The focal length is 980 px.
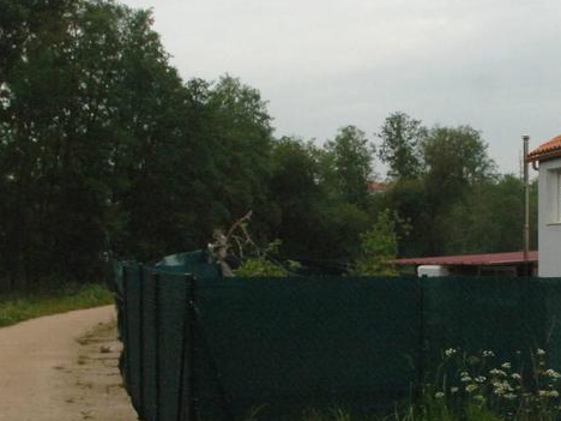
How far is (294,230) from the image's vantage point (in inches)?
2715

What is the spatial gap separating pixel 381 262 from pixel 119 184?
32.5m

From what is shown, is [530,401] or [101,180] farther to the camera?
[101,180]

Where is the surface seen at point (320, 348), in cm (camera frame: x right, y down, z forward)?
(35, 118, 837)

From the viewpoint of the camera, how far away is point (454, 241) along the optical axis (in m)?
72.6

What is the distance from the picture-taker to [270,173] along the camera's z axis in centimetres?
6562

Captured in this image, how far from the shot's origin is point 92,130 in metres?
49.5

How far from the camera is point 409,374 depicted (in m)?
8.60

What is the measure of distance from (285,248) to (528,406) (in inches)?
2289

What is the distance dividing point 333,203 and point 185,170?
812 inches

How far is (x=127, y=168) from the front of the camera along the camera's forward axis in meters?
51.9

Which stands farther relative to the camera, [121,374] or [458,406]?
[121,374]

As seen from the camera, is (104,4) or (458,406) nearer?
(458,406)

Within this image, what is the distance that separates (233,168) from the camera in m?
59.3

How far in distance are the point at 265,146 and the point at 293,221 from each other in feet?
18.3

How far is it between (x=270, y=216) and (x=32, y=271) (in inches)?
795

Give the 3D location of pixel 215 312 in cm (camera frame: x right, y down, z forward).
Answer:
(-53, 84, 812)

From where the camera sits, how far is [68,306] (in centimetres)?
3553

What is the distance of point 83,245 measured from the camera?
49703mm

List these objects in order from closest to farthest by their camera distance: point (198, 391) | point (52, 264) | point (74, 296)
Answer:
point (198, 391), point (74, 296), point (52, 264)

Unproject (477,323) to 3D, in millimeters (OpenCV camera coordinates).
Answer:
(1811, 1034, 8856)

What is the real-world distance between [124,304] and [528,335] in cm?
726

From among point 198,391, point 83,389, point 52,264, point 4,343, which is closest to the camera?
point 198,391
